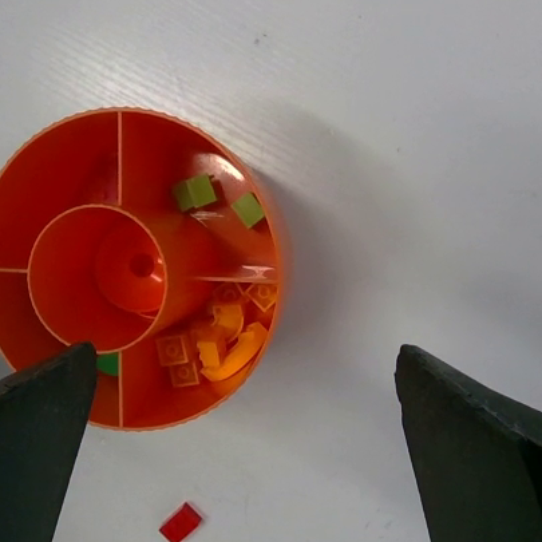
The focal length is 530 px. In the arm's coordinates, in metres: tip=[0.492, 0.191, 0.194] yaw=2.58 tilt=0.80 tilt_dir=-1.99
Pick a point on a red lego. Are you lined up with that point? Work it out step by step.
Red lego: pixel (185, 521)
Where the gripper would land if lowered straight down: (280, 315)
Error right in the picture ≈ -0.074 m
Error up in the picture ≈ -0.151 m
Picture right, in the arm's axes = (cos(yaw), sin(yaw)) = (cos(2.58), sin(2.58)) = (-0.846, 0.533)
Picture up, in the arm's axes = (-sin(yaw), cos(yaw)) = (-0.533, -0.846)
Move = error right × picture right + error up × picture up = -0.074 × (-0.846, 0.533) + (-0.151) × (-0.533, -0.846) = (0.143, 0.088) m
Goal = tip + move = (0.492, 0.191) + (0.143, 0.088) = (0.635, 0.279) m
Distance to move = √(0.143² + 0.088²) = 0.168 m
Lined up (within 0.02 m)? 0.168 ≥ 0.02, so no
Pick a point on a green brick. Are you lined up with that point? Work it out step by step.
Green brick: pixel (246, 206)
Where the gripper would land if lowered straight down: (280, 315)
Error right in the picture ≈ -0.023 m
Error up in the picture ≈ 0.050 m
Picture right, in the arm's axes = (cos(yaw), sin(yaw)) = (cos(2.58), sin(2.58)) = (-0.846, 0.533)
Picture up, in the arm's axes = (-sin(yaw), cos(yaw)) = (-0.533, -0.846)
Move = error right × picture right + error up × picture up = -0.023 × (-0.846, 0.533) + 0.050 × (-0.533, -0.846) = (-0.007, -0.055) m
Goal = tip + move = (0.492, 0.191) + (-0.007, -0.055) = (0.485, 0.136) m
Distance to move = √((-0.007)² + (-0.055)²) = 0.055 m
Lined up (within 0.02 m)? 0.055 ≥ 0.02, so no
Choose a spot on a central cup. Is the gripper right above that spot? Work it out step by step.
Central cup: pixel (110, 279)
Where the gripper would land if lowered straight down: (280, 315)
Error right in the picture ≈ -0.093 m
Error up in the picture ≈ 0.012 m
Picture right, in the arm's axes = (cos(yaw), sin(yaw)) = (cos(2.58), sin(2.58)) = (-0.846, 0.533)
Picture up, in the arm's axes = (-sin(yaw), cos(yaw)) = (-0.533, -0.846)
Move = error right × picture right + error up × picture up = -0.093 × (-0.846, 0.533) + 0.012 × (-0.533, -0.846) = (0.072, -0.060) m
Goal = tip + move = (0.492, 0.191) + (0.072, -0.060) = (0.564, 0.131) m
Distance to move = √(0.072² + (-0.060)²) = 0.094 m
Lined up (within 0.02 m)? 0.094 ≥ 0.02, so no
